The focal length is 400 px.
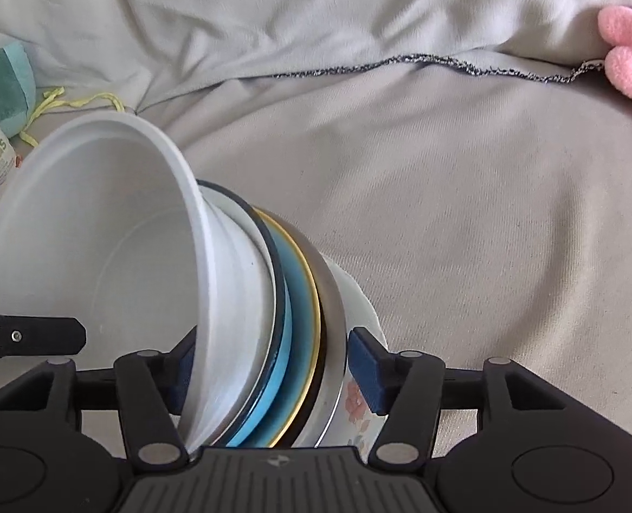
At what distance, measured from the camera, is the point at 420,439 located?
0.063m

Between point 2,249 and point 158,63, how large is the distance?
1.464ft

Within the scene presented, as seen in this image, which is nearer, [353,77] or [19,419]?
[19,419]

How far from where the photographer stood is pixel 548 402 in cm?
7.2

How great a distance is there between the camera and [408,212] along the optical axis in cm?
28.2

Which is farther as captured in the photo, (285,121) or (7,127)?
(7,127)

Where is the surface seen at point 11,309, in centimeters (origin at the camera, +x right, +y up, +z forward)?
(-13.1, -2.5, 13.9)

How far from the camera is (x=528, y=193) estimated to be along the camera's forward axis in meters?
0.271

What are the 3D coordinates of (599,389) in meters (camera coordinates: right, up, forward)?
(0.174, -0.082, 0.193)

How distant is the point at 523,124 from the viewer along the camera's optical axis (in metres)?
0.306

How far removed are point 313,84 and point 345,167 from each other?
0.130 meters

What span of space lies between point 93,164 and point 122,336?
76 millimetres

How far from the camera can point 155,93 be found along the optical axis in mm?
478

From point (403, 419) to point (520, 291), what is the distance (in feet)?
0.666

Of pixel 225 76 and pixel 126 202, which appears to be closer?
pixel 126 202

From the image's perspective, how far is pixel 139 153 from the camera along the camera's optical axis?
0.436 ft

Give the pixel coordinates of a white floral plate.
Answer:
(354,394)

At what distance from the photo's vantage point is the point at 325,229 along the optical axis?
0.287 meters
